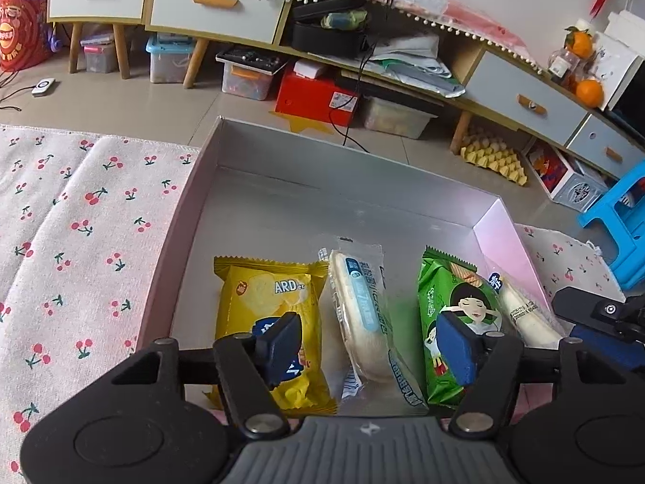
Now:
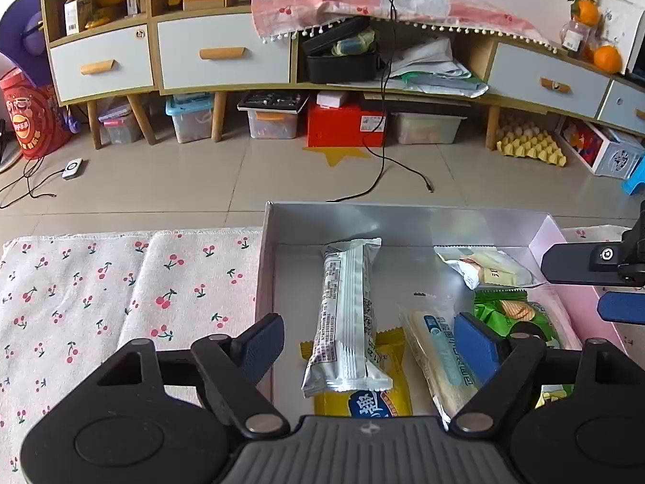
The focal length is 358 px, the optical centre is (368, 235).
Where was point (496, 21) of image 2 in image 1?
[488, 31]
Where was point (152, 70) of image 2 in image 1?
[143, 3]
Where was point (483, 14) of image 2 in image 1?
[478, 21]
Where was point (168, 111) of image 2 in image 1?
[148, 48]
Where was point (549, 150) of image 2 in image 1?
[512, 167]
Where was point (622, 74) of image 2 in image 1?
[601, 110]
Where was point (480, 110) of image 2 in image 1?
[452, 114]
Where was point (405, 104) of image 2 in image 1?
[379, 89]
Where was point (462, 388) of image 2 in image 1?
[378, 337]
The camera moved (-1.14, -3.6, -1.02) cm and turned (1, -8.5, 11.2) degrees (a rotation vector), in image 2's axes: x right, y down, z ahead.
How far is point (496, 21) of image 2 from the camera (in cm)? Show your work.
Match in image 1: (488, 31)
Lens distortion: too large to triangulate
Depth ≈ 81.1 cm
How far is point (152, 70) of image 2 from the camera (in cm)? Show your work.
Match in image 1: (143, 3)
Lens distortion: too large to triangulate
Depth ≈ 74.7 cm
